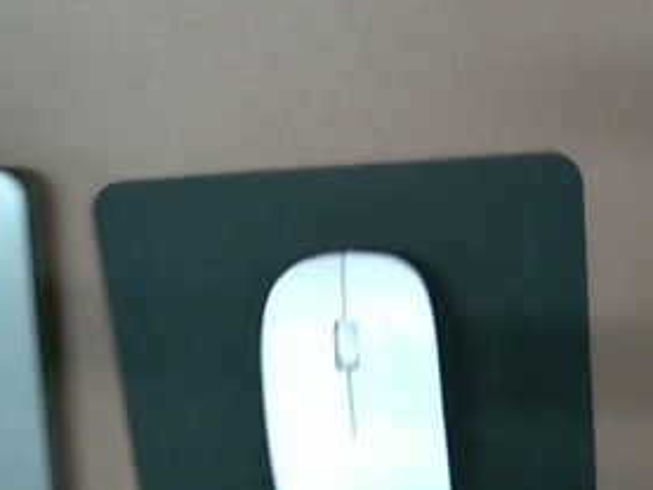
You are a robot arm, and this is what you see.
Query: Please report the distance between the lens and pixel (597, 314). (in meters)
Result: Depth: 0.297 m.
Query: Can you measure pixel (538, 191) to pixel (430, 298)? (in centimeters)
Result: 5.1 cm
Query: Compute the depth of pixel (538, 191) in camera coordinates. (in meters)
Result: It's about 0.292 m away.
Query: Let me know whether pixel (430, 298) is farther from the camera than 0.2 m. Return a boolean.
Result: True
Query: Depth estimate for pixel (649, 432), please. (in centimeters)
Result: Its depth is about 30.2 cm.
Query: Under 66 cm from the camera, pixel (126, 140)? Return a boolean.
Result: True
